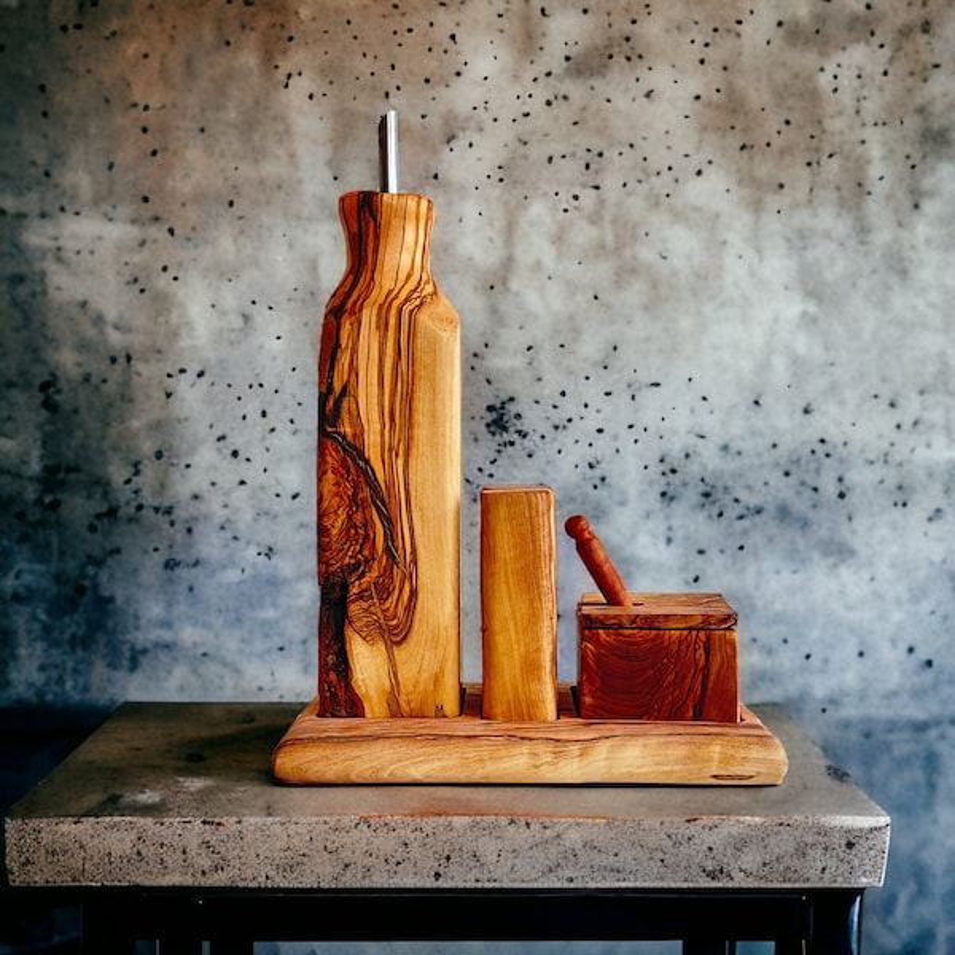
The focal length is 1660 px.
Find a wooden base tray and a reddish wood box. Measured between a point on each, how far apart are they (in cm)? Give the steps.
Wooden base tray: pixel (530, 752), depth ~ 85.7 cm
Reddish wood box: pixel (658, 658), depth ~ 87.4 cm
Offset across the image ~ 8.2 cm
Depth offset = 87.4 - 85.7 = 1.7 cm
Total distance = sqrt(offset across the image**2 + depth offset**2) = sqrt(8.2**2 + 1.7**2) = 8.4 cm
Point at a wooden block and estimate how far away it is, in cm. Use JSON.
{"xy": [519, 602], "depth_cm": 87.1}
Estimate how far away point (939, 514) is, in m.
1.11
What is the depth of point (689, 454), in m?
1.11
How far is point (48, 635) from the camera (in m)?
1.11
